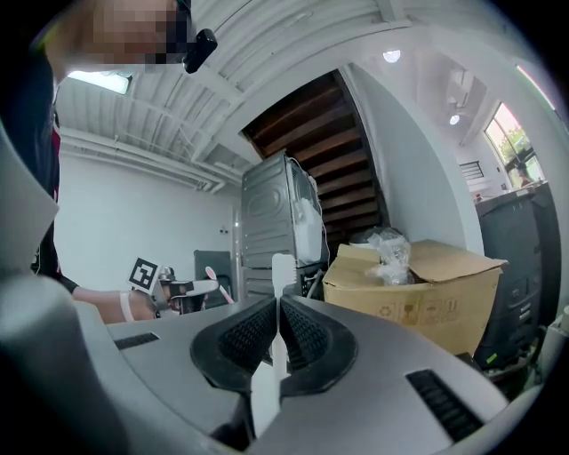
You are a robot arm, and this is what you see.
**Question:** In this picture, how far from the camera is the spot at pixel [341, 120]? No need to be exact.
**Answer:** roughly 4 ft

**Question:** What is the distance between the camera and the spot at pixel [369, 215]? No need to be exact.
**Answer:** roughly 6 ft

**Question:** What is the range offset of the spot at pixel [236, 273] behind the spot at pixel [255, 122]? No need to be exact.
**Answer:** roughly 3 ft

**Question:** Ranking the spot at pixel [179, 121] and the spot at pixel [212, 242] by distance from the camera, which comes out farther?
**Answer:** the spot at pixel [212, 242]

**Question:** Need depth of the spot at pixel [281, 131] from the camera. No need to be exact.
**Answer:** roughly 5 ft

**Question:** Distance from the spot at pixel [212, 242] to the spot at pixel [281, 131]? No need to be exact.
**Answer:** roughly 7 ft

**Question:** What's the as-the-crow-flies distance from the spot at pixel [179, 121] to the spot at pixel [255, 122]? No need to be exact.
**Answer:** roughly 3 ft

